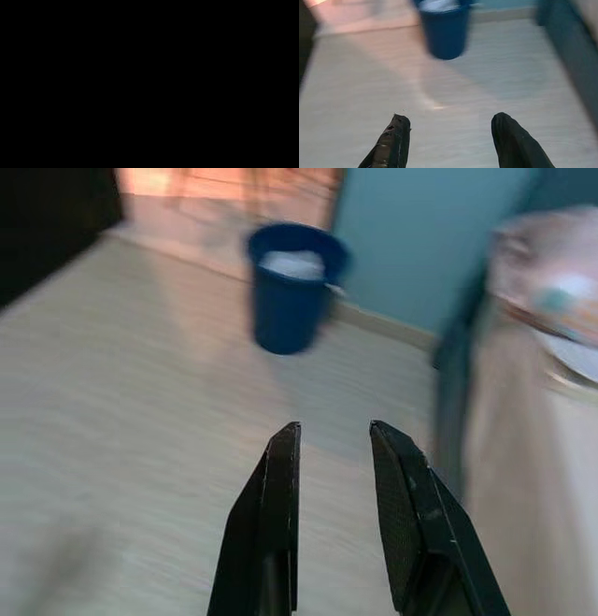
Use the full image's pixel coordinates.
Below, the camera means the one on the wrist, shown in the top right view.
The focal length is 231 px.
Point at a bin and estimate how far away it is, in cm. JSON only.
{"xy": [444, 14], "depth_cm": 87.7}
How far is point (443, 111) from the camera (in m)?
0.942
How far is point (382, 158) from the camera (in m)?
0.071
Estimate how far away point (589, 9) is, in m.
0.793
